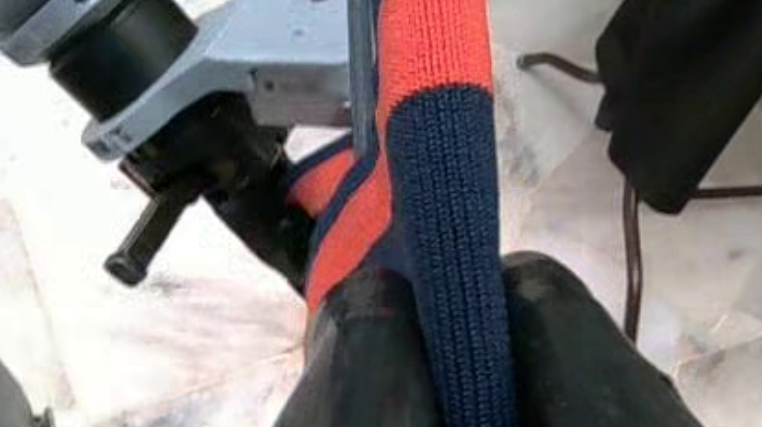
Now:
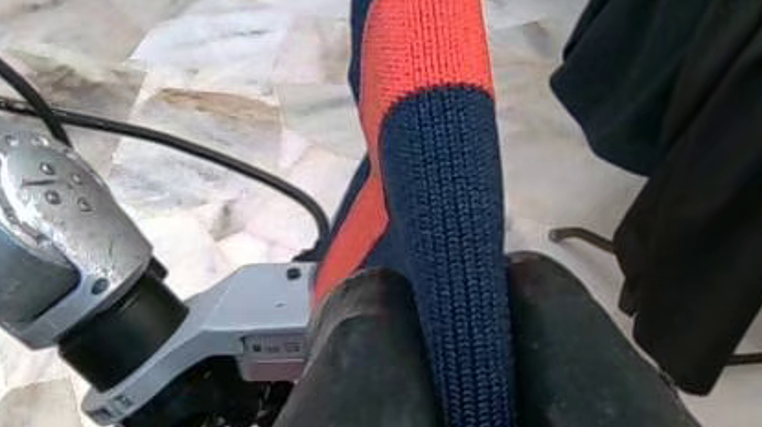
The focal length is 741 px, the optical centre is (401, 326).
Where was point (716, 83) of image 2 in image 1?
out of view
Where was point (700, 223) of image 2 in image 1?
[689, 32]
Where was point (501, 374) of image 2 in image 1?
on the gripper
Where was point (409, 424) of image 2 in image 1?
on the gripper
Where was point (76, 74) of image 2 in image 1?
out of view
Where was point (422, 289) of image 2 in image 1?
on the gripper
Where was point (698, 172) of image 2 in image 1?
out of view
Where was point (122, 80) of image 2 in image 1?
out of view
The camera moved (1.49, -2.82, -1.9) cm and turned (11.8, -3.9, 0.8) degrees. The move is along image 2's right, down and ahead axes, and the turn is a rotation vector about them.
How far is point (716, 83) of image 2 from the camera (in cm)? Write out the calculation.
In image 1: out of view, so can't triangulate
Depth by eye ≈ 63.2 cm
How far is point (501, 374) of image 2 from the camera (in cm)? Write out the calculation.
In image 1: it moves with the camera, so can't triangulate
Depth by eye ≈ 6.7 cm
